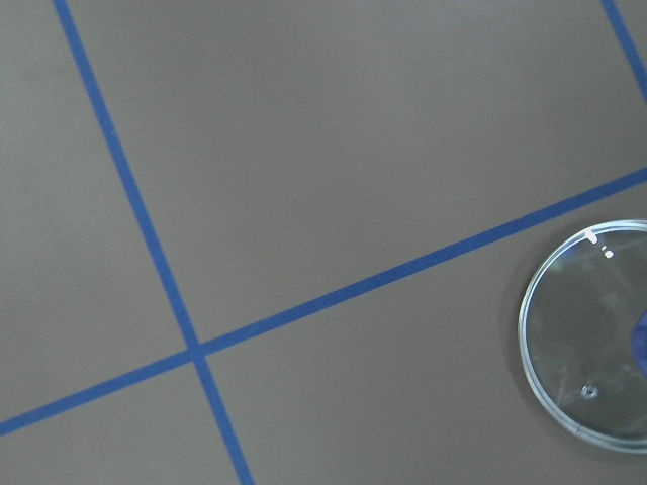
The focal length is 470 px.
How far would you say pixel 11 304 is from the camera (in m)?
0.367

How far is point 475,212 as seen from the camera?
0.365 metres

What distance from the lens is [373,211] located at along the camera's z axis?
36.5 centimetres

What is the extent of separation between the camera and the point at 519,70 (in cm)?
36.8

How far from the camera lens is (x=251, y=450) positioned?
0.361m

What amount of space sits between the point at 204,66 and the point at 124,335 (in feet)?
0.725

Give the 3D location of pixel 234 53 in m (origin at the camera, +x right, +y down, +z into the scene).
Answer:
(-0.071, -0.152, 0.371)

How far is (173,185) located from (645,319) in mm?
378

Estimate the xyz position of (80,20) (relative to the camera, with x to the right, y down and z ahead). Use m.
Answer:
(-0.195, -0.180, 0.375)

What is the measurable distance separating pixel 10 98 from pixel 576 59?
0.449 metres

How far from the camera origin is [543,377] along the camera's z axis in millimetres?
358

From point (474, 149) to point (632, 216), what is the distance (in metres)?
0.132

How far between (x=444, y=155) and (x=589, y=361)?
19.3cm

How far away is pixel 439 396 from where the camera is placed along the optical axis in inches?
14.16

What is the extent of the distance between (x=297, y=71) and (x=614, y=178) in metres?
0.261

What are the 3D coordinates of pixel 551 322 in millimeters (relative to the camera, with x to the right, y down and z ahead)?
(175, 60, 360)

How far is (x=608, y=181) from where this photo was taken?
365 millimetres

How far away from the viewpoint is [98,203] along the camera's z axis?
36.9cm
